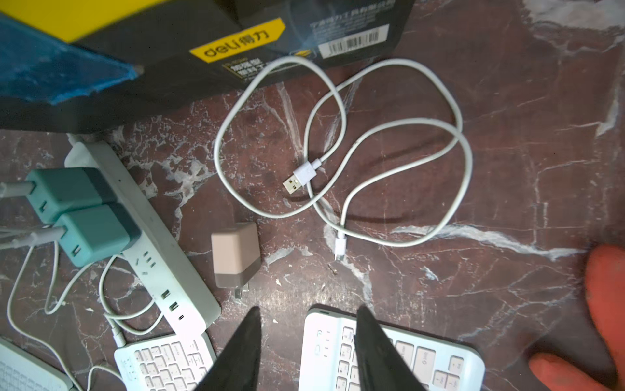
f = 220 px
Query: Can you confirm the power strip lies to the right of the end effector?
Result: No.
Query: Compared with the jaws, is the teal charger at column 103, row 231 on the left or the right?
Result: Left.
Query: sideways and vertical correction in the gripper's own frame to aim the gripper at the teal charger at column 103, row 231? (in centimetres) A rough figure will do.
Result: Left 18 cm / down 3 cm.
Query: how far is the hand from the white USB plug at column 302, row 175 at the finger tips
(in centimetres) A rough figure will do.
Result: ~11 cm.
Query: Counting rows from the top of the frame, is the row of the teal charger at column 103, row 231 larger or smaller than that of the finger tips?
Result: Smaller.
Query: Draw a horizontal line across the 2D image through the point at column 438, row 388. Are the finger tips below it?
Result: No.
